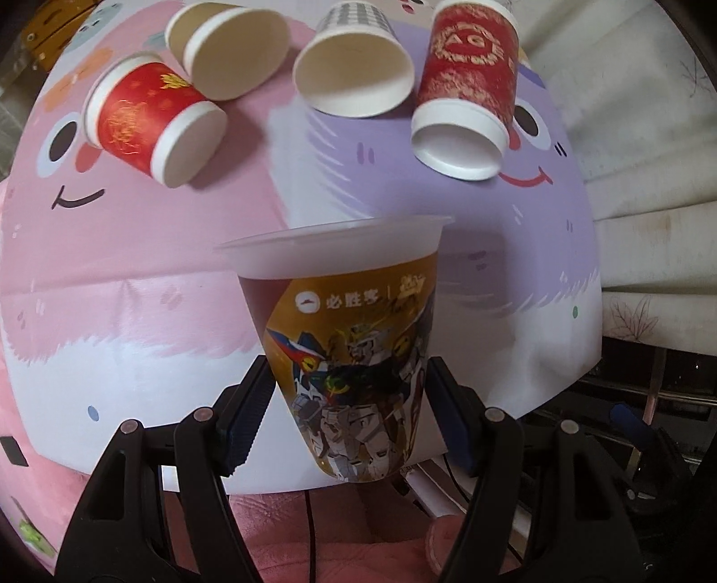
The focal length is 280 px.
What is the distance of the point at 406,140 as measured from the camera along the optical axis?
0.186 meters

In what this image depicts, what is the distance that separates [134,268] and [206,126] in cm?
10.3

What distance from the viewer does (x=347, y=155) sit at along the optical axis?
0.575 feet

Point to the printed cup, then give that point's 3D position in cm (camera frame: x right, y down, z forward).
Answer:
(350,350), at (-0.2, 1.7, 7.7)

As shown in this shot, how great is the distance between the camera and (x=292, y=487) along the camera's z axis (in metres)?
0.164

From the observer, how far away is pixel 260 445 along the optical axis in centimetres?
16.0

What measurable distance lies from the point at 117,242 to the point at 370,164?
7.48 inches

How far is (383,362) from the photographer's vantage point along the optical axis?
0.081 metres

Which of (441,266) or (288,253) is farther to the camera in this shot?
(441,266)

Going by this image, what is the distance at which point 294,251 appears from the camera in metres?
0.067

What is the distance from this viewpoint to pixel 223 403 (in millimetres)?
79

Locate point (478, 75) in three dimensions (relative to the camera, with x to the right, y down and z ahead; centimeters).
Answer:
(7.6, -13.5, 12.2)

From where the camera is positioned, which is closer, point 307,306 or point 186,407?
point 307,306

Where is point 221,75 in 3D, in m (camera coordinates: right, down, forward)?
(-0.090, -0.143, 0.124)

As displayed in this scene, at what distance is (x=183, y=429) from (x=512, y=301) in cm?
23.6

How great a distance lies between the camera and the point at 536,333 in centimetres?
21.7

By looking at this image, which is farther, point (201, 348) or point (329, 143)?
point (329, 143)

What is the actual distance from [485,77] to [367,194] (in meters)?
0.117
